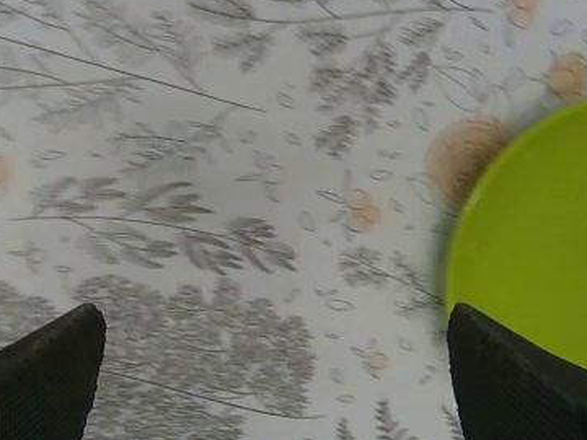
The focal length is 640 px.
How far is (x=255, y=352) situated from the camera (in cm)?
26.9

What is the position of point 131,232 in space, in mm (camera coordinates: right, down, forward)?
(-64, 5, 251)

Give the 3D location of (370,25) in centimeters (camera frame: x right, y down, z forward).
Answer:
(3.0, -7.7, 25.4)

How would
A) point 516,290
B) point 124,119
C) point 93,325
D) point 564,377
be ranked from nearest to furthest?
point 564,377, point 93,325, point 124,119, point 516,290

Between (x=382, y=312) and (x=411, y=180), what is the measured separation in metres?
0.058

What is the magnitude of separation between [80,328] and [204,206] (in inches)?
5.04

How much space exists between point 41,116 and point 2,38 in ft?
0.100

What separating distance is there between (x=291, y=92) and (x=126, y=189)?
75 millimetres

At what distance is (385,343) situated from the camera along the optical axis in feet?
0.917

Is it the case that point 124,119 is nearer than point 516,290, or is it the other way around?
point 124,119

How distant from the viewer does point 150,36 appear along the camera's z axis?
24.0 centimetres

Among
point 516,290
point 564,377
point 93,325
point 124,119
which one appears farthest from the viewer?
point 516,290

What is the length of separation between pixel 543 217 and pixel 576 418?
0.670ft

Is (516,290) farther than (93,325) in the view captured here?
Yes

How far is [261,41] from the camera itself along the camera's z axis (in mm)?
247

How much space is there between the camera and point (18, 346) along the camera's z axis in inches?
4.39

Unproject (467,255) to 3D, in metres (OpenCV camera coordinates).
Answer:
(0.071, 0.014, 0.265)

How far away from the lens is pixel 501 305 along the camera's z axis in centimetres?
27.7

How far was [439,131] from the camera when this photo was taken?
0.875 ft

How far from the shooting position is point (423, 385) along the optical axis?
0.287 m

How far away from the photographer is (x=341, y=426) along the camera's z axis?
28.3cm

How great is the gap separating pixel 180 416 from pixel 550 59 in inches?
8.51

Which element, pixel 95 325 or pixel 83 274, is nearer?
pixel 95 325
